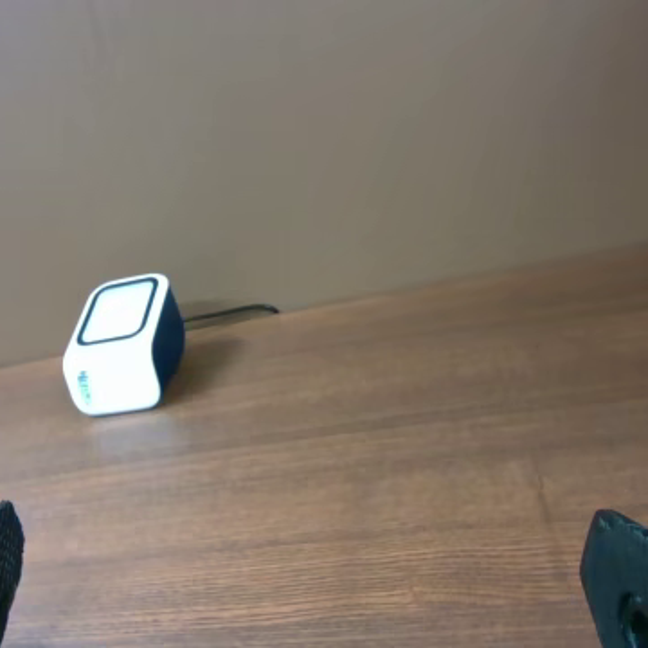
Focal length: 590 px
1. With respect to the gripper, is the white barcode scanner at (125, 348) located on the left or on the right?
left
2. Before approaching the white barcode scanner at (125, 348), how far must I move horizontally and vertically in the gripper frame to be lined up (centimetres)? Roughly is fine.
16 left, 16 down
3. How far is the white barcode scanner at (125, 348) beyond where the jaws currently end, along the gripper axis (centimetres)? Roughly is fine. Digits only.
38
